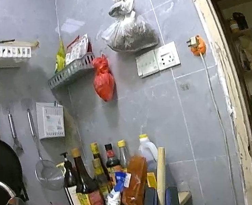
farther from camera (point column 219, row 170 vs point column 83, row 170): Point column 83, row 170.
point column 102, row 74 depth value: 0.860 m.
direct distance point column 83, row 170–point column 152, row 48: 0.533 m.
